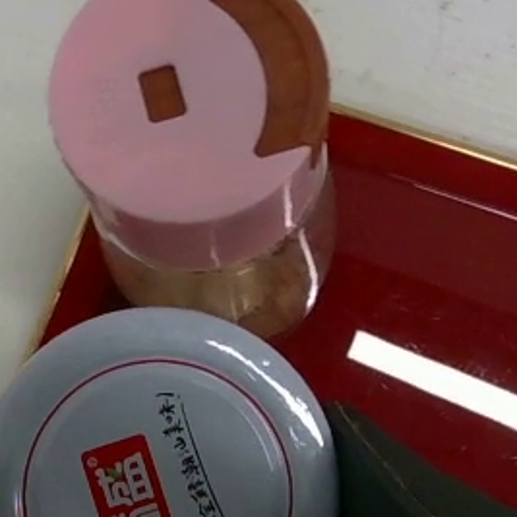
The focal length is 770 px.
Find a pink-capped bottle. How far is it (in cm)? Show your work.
Pixel: (188, 105)
Opposite edges: (61, 156), (324, 142)
Span in pixels = sqrt((324 - 61)^2 + (156 - 142)^2) = 263 px
Physical span: about 4.2 cm
Depth = focal length * physical span / span in pixels = 770 * 4.2 / 263 = 12.3 cm
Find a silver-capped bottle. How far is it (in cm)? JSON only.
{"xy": [157, 494], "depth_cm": 11.9}
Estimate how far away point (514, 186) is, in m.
0.217
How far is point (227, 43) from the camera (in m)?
0.122
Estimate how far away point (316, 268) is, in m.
0.215
